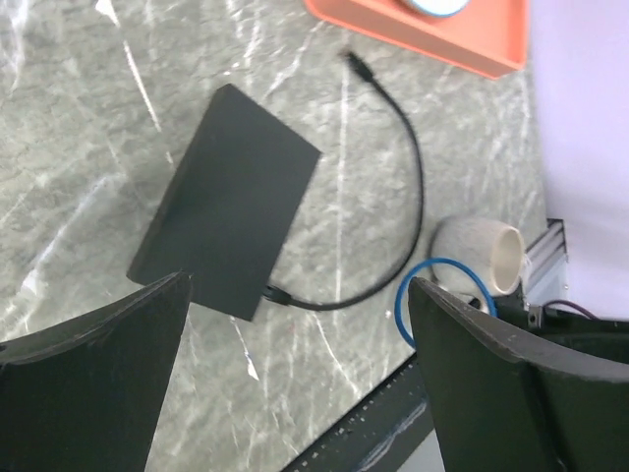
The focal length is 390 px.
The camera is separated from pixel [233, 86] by 0.285 meters.
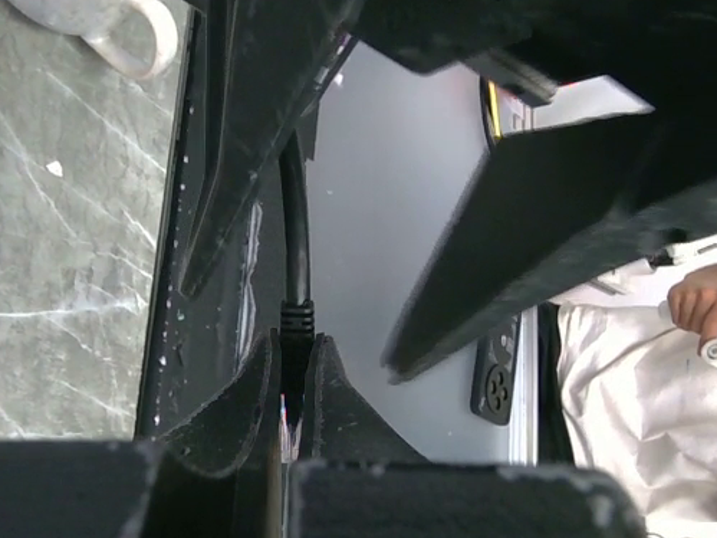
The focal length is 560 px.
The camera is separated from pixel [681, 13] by 0.093 meters.
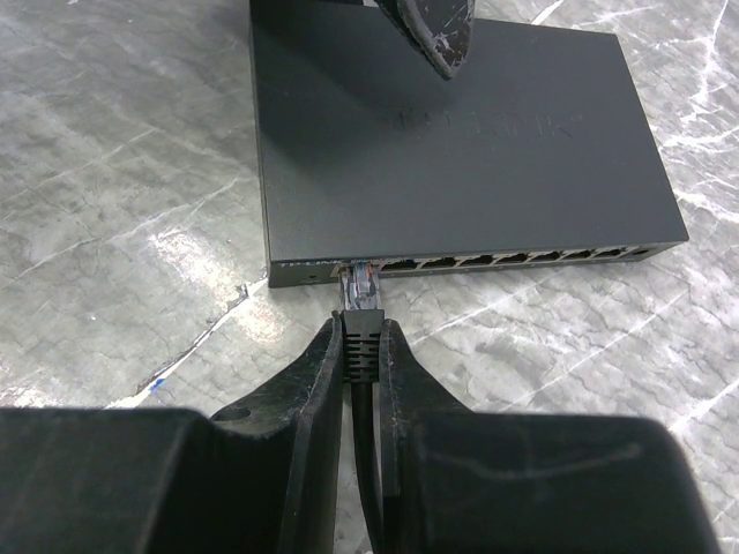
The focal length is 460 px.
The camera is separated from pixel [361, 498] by 0.136 meters.
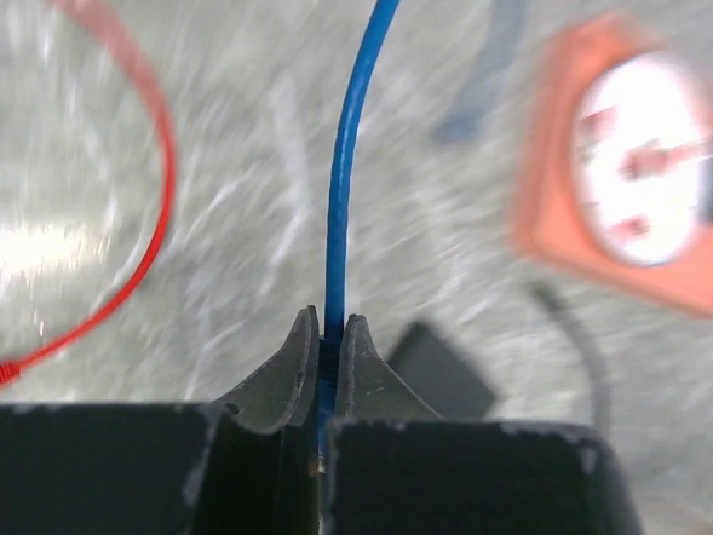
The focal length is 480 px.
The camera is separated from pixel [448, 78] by 0.402 meters.
